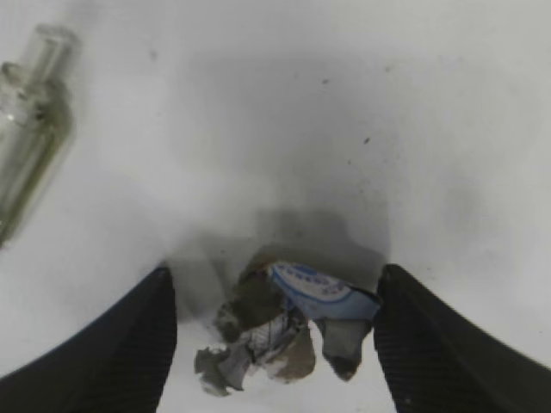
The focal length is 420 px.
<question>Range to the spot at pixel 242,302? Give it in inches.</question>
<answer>4</answer>
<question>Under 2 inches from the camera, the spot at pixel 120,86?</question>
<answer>Nope.</answer>
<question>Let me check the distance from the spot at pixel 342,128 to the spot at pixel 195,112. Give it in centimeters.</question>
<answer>4</answer>
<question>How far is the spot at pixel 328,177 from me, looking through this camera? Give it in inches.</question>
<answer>4</answer>
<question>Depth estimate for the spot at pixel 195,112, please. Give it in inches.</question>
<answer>4</answer>
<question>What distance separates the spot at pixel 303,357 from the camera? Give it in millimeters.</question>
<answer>113</answer>
